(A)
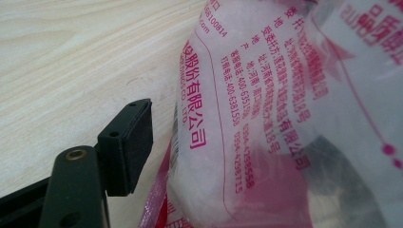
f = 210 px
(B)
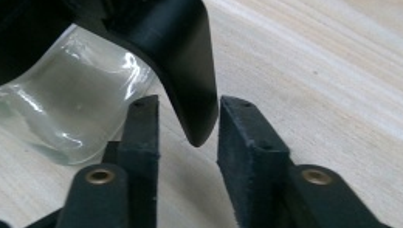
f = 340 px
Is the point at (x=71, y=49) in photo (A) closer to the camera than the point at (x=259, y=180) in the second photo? No
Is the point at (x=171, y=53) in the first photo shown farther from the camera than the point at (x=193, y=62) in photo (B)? Yes
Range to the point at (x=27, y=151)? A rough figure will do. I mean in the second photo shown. 133 millimetres
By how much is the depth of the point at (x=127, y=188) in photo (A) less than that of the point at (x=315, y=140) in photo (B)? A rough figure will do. 69 millimetres
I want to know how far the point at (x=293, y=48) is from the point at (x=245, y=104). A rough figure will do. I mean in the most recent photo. 68 millimetres
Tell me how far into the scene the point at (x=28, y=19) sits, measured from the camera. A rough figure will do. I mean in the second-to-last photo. 145 millimetres
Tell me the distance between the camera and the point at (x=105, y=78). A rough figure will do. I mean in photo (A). 140 millimetres
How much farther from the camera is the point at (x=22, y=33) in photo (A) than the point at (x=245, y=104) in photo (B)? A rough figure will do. 40 millimetres
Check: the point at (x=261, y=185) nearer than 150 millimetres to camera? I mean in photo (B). Yes
